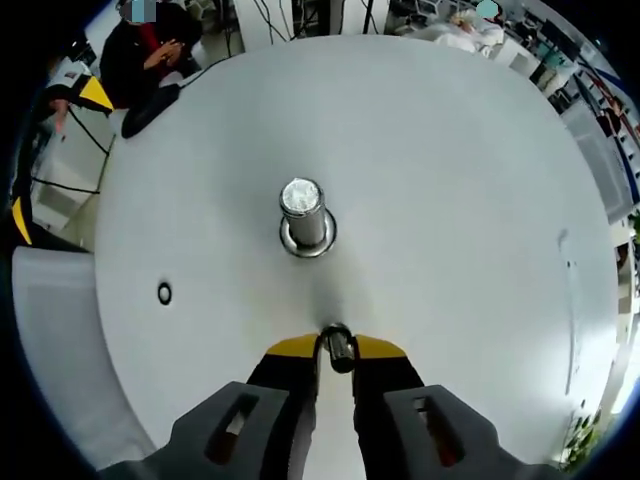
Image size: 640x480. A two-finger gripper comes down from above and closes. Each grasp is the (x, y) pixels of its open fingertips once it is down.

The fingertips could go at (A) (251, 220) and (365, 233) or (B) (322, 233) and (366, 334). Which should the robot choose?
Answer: A

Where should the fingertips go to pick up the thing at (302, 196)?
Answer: [[255, 218], [361, 229]]

